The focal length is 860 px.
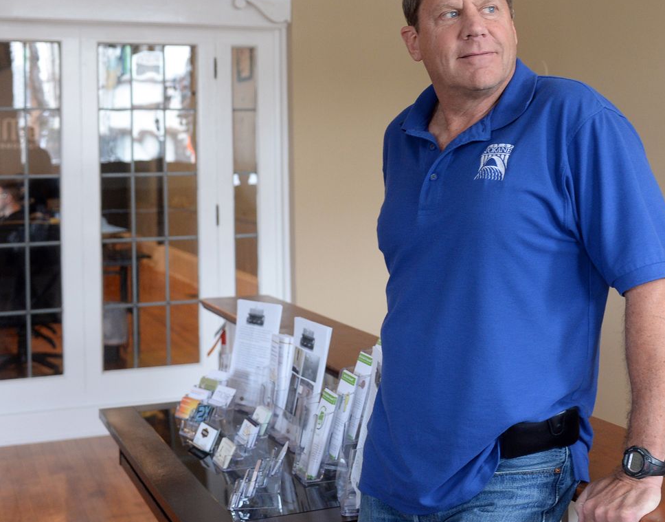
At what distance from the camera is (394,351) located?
4.71 ft

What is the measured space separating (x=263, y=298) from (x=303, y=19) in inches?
89.3

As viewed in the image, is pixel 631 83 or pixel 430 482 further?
pixel 631 83

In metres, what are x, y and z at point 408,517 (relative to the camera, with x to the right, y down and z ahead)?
(0.12, 0.41, 1.41)

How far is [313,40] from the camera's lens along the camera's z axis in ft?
17.1

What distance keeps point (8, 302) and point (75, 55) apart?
4.77 feet

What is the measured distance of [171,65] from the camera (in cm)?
506

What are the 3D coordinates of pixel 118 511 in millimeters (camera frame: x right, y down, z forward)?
(-959, 1120, 3868)

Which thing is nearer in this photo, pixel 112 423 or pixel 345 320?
pixel 112 423

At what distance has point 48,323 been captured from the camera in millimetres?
4939

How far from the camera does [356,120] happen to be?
210 inches

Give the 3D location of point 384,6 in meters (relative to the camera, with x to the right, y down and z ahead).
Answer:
(0.32, -1.58, 5.34)

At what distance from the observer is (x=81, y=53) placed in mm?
4865

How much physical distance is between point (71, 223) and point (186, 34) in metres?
1.30

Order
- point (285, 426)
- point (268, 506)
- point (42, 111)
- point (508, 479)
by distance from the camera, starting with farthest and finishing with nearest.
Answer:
point (42, 111)
point (285, 426)
point (268, 506)
point (508, 479)

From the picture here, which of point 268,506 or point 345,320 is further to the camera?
point 345,320

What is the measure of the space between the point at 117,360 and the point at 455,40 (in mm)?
4058

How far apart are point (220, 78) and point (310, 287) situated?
1.37 meters

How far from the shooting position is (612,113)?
1245 mm

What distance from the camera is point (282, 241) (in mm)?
5307

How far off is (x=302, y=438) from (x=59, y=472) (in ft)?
8.88

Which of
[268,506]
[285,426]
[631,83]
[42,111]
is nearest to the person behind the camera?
[268,506]

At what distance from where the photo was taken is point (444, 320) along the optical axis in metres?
1.33
